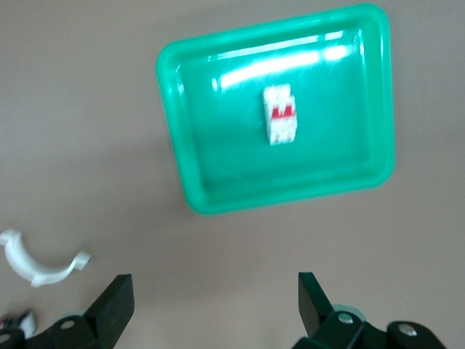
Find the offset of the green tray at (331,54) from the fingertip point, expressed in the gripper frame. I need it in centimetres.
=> right: 16.1, up: 21.1 and forward: 28.3
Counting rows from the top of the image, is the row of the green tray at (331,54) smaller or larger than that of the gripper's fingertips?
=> smaller
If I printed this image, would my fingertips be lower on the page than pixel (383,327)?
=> no
